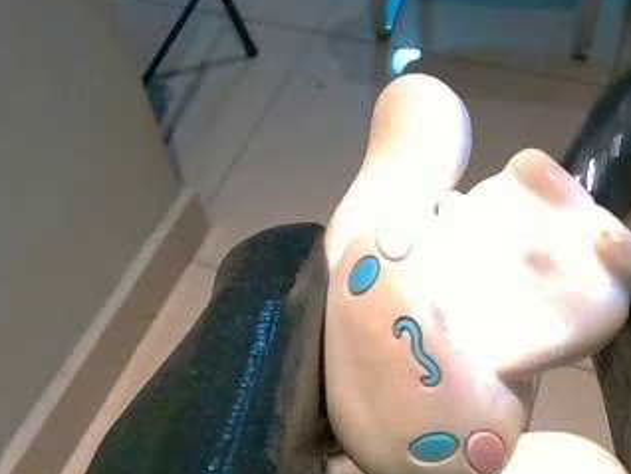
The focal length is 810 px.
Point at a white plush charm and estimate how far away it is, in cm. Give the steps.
Position in the image: (463, 294)
Edges: (328, 305), (617, 328)
Size in pixels = sqrt((617 - 328)^2 + (328 - 305)^2) = 290 px
Physical size: about 3.1 cm
Distance from the camera = focal length * physical size / size in pixels = 810 * 3.1 / 290 = 8.7 cm
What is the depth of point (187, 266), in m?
1.071
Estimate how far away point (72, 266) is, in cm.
88.5
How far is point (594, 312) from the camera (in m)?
0.084
